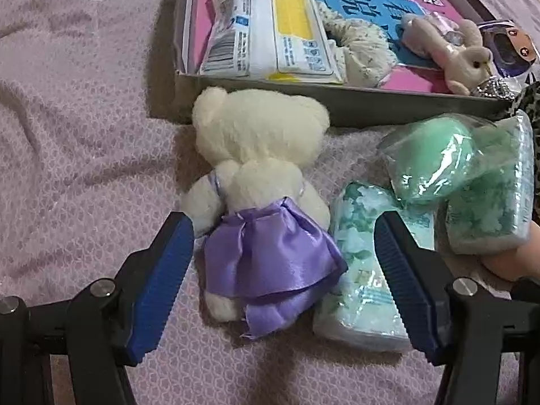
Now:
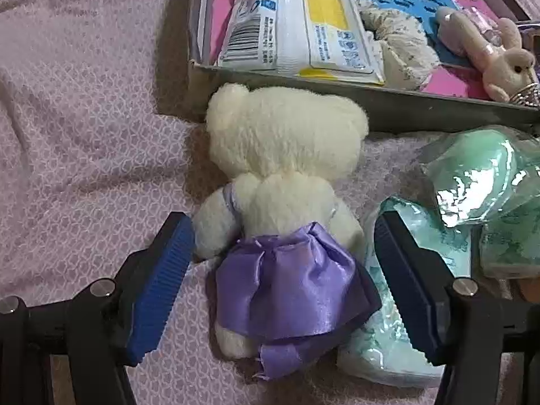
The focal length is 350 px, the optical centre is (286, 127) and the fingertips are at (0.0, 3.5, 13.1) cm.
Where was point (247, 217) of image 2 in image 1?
[230, 196]
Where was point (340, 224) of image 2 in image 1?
[308, 201]
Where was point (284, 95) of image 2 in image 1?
[257, 96]
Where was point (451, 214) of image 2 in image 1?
[409, 192]
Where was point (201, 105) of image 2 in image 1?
[187, 106]
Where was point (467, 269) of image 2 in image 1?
[431, 244]
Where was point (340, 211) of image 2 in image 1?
[307, 190]
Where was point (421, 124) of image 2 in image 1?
[385, 119]
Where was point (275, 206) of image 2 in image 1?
[252, 185]
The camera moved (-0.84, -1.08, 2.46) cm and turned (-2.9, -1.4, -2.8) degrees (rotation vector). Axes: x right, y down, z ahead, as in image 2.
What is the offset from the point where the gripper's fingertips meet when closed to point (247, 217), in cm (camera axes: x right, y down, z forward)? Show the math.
Match in image 1: (230, 196)
Lens distortion: small
Corrected for the turn = (230, 196) rotated by (2.9, 1.4, 2.8) degrees = (236, 175)
Parallax in y = 175 - 217 = -42 px
Pixels from centre = 175 - 127 = 48 px
Depth = (focal length * move down - pixels from centre * move ahead) / parallax = (350 * (-1.08) - 48 * 2.46) / (-42) = (-378 - 118.08) / (-42) = -496.08 / (-42) = 11.8 cm
Right of the camera = (x - centre x) * depth / focal length = (247 - 286) * 11.8 / 350 = -1.3 cm
Down from the camera = (y - centre y) * depth / focal length = (217 - 127) * 11.8 / 350 = 3.0 cm
Offset = (right, down, depth) - fingertips = (-1.3, 3.0, 11.8) - (0.0, 3.5, 13.1) = (-1.3, -0.5, -1.3) cm
Would the fingertips close on that exact spot? yes
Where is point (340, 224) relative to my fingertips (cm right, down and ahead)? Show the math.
Match in image 1: (308, 201)
Lens distortion: small
Corrected for the turn = (308, 201) rotated by (2.9, 1.4, 2.8) degrees = (313, 184)
Parallax in y = 184 - 224 = -40 px
Pixels from centre = 184 - 127 = 57 px
Depth = (focal length * move down - pixels from centre * move ahead) / parallax = (350 * (-1.08) - 57 * 2.46) / (-40) = (-378 - 140.22) / (-40) = -518.22 / (-40) = 13.0 cm
Right of the camera ~ 2.1 cm
Down from the camera ~ 3.7 cm
Offset = (right, down, depth) - fingertips = (2.1, 3.7, 13.0) - (0.0, 3.5, 13.1) = (2.1, 0.2, -0.1) cm
Would the fingertips close on that exact spot? maybe
